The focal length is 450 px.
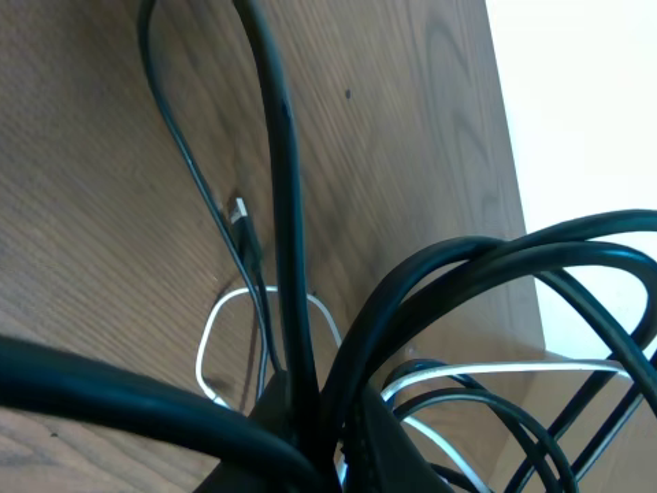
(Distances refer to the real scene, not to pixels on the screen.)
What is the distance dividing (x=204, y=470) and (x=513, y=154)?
53.8cm

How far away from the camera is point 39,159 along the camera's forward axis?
198mm

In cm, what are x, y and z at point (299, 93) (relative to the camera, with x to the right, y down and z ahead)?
(-2.0, -10.4, 30.3)

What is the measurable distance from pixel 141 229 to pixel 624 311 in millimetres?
791

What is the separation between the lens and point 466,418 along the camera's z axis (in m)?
0.696

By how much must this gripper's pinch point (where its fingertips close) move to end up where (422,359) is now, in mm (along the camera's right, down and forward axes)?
(113, 101, 435)

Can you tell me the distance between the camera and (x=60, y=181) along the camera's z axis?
20.7 cm

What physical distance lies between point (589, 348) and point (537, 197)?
16.96 inches

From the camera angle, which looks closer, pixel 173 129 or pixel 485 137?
pixel 173 129

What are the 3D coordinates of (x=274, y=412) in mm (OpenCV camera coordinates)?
(-9, 28, 74)

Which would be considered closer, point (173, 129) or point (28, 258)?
point (28, 258)

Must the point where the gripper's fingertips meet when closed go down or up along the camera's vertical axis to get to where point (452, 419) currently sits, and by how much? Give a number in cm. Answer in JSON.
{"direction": "down", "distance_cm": 22.0}

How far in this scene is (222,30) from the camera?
25.1 centimetres

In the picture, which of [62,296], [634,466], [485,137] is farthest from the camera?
[634,466]

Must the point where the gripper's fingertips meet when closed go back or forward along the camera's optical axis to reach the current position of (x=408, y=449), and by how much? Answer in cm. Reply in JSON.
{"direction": "back", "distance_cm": 3.3}

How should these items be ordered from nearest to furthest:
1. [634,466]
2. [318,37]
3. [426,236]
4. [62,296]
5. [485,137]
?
[62,296], [318,37], [426,236], [485,137], [634,466]

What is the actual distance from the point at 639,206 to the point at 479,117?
0.252 meters

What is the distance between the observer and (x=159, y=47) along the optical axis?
22.7cm

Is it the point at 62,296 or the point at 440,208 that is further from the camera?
the point at 440,208

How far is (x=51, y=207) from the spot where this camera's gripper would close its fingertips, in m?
0.177

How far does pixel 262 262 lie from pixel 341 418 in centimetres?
23.4

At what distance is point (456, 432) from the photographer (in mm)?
677

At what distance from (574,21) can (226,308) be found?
1.435 feet

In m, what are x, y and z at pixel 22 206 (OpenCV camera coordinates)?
(-0.138, -0.018, 0.198)

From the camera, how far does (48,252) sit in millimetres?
210

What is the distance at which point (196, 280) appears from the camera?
0.273m

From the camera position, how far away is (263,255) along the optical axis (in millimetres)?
311
